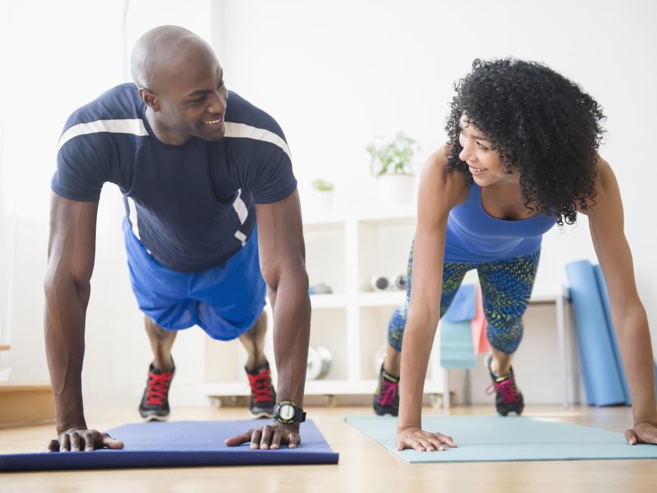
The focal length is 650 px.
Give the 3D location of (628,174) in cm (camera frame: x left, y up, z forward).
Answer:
(-171, 41, 367)

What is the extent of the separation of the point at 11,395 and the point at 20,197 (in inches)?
38.9

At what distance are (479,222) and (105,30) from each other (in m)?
3.05

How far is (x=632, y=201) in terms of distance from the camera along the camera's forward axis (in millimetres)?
3639

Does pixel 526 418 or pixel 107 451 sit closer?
pixel 107 451

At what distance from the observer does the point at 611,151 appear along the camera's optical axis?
3711mm

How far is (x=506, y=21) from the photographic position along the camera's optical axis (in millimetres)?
3967

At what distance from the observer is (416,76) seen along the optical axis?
4.16 meters

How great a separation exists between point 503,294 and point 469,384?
63.0 inches

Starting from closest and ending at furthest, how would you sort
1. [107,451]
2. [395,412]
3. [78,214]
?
[107,451]
[78,214]
[395,412]

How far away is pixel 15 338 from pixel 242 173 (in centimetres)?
200

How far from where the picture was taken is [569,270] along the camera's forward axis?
3537mm

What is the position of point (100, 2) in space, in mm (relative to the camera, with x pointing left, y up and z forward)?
(1382, 1485, 3982)

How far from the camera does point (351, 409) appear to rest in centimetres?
352

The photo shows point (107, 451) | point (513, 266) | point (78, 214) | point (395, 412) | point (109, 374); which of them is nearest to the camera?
point (107, 451)

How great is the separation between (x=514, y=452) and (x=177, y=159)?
106 centimetres

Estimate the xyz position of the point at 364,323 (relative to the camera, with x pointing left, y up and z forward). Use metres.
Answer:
(-0.21, -0.44, 3.74)

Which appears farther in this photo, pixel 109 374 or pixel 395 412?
pixel 109 374

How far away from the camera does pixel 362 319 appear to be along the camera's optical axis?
3725mm

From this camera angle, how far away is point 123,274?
159 inches

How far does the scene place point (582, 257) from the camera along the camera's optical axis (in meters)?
3.71

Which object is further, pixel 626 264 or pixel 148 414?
pixel 148 414

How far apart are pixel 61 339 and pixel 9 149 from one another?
1.83 meters
